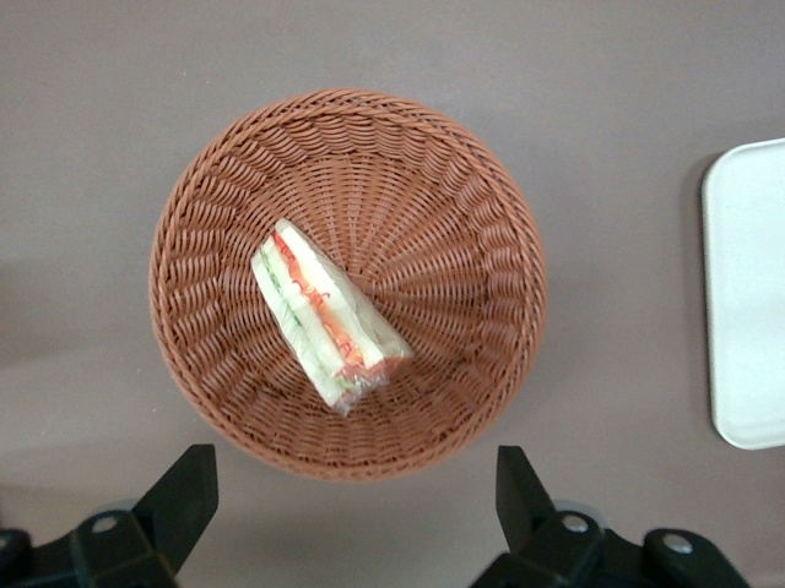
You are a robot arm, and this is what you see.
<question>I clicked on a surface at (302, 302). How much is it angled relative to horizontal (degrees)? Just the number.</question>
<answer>43</answer>
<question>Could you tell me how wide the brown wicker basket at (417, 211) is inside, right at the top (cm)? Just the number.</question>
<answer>27.1</answer>
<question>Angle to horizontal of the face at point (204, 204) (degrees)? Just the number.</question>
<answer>61</answer>
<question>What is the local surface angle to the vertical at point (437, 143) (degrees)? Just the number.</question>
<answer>26</answer>
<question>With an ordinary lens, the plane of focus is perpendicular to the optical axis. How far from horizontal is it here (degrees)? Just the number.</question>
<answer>10</answer>
